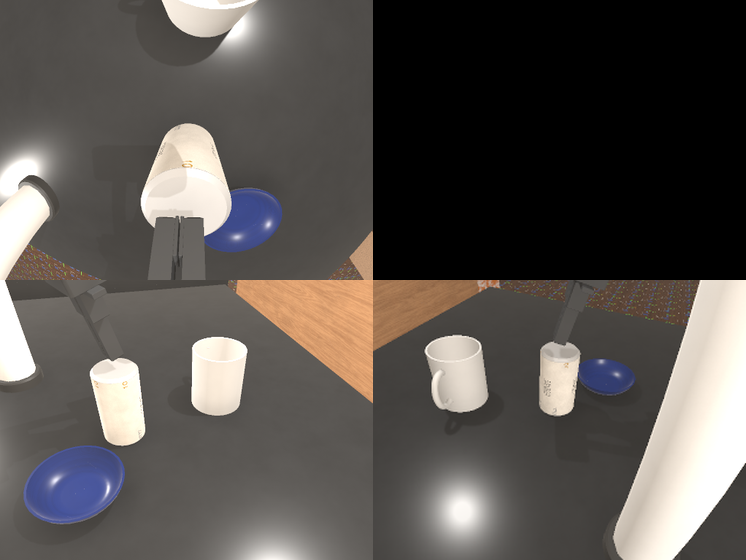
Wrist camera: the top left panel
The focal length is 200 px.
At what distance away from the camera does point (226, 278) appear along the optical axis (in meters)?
0.344

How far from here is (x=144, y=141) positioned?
9.75 inches

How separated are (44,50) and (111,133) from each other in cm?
15.9

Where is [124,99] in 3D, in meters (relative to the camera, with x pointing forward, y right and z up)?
(0.230, -0.075, 0.049)

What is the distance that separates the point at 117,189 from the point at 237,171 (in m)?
0.174

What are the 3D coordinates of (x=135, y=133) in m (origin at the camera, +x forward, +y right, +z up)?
(0.245, -0.065, 0.008)

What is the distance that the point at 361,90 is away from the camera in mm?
213

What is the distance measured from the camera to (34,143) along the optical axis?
25.4cm

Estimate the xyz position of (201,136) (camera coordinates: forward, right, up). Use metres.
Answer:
(0.197, 0.015, 0.003)

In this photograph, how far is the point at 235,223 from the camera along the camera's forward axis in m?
0.285

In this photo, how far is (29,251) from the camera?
59.27 inches

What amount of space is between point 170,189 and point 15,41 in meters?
0.321

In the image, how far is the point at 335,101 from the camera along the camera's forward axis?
0.222 meters

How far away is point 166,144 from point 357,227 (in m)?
0.469

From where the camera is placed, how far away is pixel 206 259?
32.1 cm

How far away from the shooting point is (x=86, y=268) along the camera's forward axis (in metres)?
0.353

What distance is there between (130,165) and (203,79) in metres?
0.144

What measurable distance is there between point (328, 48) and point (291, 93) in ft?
0.287
